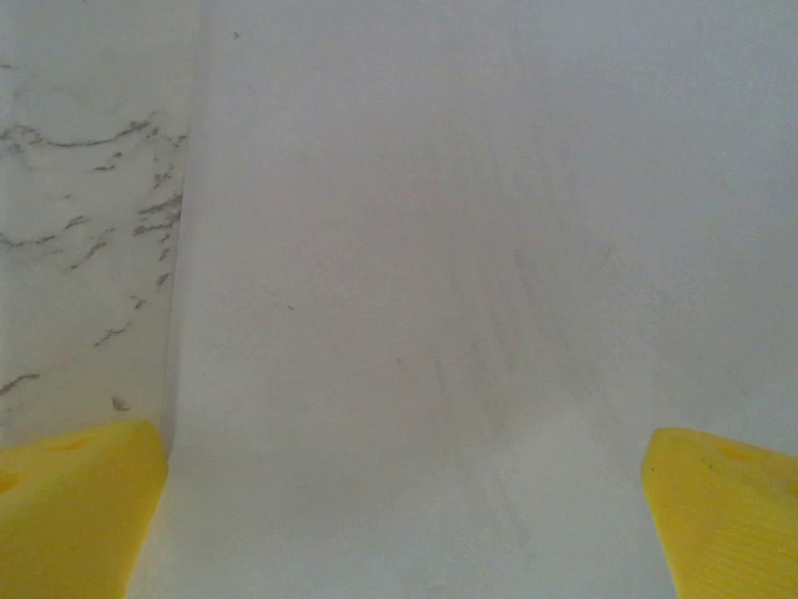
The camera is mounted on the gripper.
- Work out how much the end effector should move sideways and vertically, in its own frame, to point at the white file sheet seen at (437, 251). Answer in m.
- 0.007 m right, 0.028 m up
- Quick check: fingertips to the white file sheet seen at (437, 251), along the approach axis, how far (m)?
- approx. 0.030 m
